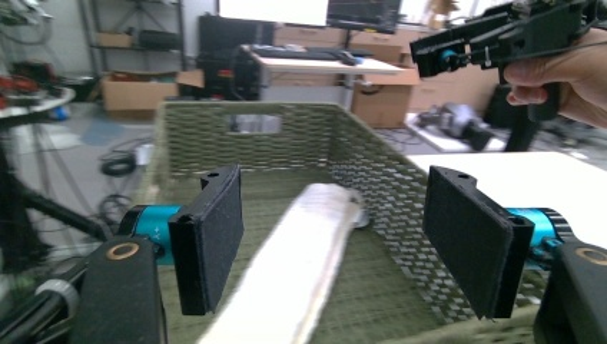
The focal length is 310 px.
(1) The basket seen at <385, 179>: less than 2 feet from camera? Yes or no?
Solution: yes
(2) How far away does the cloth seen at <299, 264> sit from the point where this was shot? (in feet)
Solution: about 1.0 feet
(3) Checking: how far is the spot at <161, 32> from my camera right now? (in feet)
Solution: about 8.8 feet
